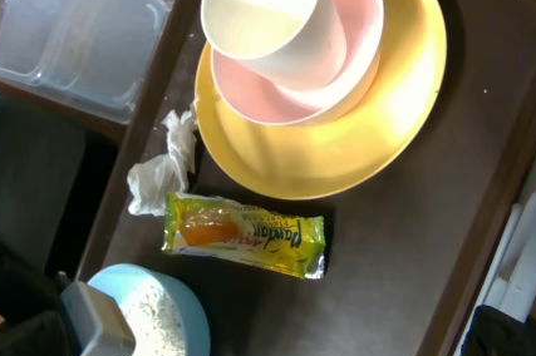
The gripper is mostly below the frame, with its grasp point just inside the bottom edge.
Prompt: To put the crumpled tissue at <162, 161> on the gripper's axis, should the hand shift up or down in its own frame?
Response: down

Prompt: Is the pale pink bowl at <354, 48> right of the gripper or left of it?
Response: right

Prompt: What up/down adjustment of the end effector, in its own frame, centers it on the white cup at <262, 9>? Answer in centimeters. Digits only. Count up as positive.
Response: 7

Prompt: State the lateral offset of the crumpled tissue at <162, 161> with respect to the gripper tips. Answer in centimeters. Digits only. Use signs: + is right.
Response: -8

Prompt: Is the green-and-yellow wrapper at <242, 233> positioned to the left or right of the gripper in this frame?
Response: left

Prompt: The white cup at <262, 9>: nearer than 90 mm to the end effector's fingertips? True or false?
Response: False

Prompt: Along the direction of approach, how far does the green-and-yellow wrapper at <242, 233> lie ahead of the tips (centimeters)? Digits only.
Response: 19

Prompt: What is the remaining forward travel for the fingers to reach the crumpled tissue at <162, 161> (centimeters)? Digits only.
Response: 24

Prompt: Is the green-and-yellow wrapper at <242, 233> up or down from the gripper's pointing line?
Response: down

